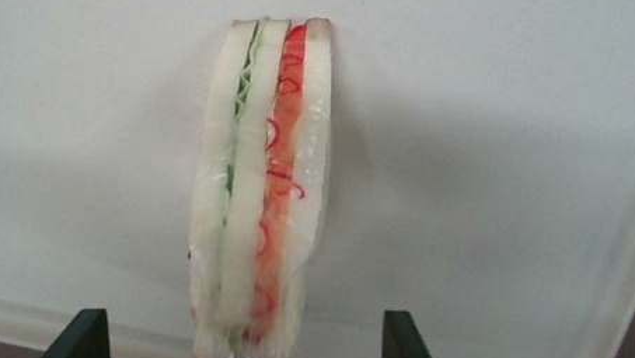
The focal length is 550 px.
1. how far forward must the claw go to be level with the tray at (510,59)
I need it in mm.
101 millimeters.
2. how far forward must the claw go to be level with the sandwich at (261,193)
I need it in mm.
51 millimeters.
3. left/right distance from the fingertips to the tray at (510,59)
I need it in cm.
11.5 centimeters right.
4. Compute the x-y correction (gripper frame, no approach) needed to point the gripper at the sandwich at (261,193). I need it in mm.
2 millimeters right, 28 millimeters up.
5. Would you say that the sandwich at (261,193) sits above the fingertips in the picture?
Yes.
